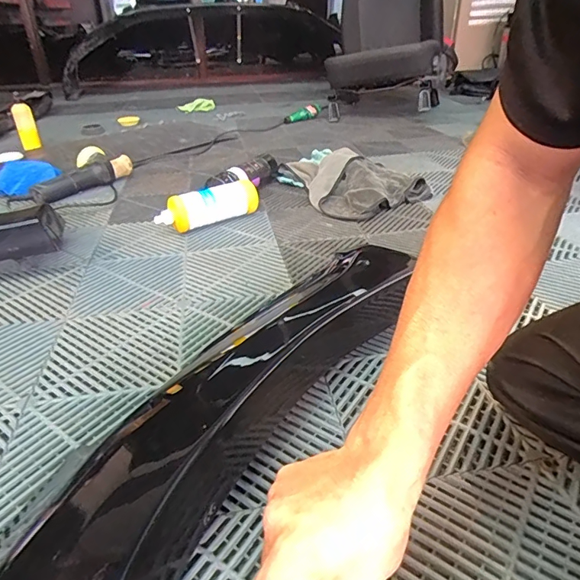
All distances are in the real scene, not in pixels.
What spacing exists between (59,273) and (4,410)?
1.186 feet

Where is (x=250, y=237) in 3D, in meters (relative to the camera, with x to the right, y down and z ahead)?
(-0.088, -0.117, 0.980)

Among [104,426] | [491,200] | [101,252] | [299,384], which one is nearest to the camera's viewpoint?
[491,200]

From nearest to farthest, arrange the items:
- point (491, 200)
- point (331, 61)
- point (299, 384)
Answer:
1. point (491, 200)
2. point (299, 384)
3. point (331, 61)

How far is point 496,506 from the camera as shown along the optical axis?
455 mm

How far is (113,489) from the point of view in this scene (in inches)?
19.78

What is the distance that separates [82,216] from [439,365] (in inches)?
39.89

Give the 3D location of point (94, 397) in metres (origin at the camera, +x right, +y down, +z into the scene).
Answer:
(-0.262, 0.143, 0.589)

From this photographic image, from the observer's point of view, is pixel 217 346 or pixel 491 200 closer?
pixel 491 200

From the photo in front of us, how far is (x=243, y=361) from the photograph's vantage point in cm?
59.0

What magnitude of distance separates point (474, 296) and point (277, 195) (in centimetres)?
94.2

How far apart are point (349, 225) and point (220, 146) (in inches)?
31.23

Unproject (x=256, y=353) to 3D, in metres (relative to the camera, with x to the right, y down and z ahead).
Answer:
(-0.045, 0.085, 0.596)

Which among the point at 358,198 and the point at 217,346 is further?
the point at 358,198

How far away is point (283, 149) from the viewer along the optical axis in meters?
1.55

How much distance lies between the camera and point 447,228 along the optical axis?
31.7 centimetres

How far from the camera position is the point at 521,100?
270 millimetres

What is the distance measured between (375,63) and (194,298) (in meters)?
1.54

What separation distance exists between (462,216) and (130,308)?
0.61 meters

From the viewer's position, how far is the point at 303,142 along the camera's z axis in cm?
164.6

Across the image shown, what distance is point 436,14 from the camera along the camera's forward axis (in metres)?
1.98

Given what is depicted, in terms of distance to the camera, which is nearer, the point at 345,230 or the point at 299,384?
the point at 299,384

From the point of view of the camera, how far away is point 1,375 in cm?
62.2
